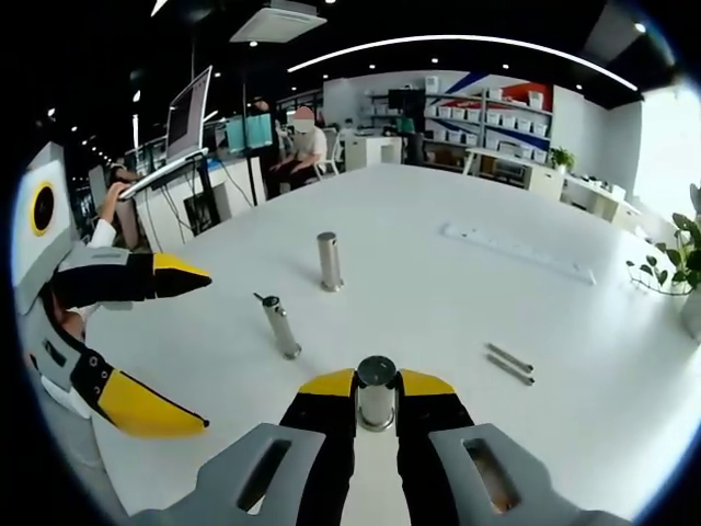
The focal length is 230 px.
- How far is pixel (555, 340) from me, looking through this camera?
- Approximately 177 mm
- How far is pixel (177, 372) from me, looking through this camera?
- Approximately 155 mm
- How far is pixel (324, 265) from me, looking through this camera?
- Approximately 242 mm
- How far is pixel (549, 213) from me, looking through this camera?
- Approximately 508 mm
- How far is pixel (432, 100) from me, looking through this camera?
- Approximately 4171 mm
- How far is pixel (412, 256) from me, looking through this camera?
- Approximately 316 mm
